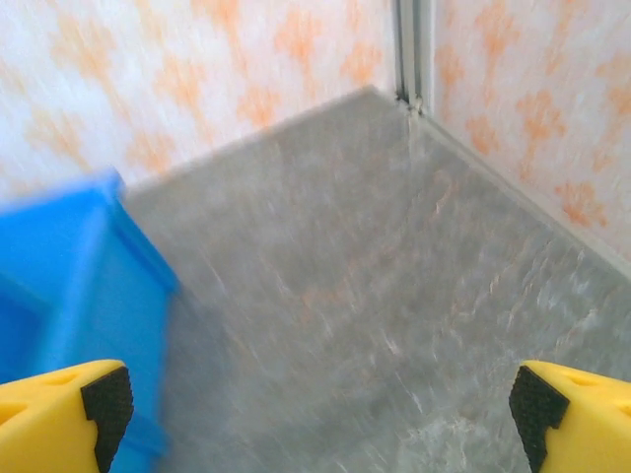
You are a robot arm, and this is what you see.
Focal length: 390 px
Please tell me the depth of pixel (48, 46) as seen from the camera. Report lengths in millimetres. 361 mm
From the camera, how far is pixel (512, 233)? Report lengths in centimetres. 32.3 cm
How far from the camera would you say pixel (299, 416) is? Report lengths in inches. 10.3 in
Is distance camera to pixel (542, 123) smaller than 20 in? yes
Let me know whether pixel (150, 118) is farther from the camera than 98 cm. no
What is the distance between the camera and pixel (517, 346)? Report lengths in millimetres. 263 mm
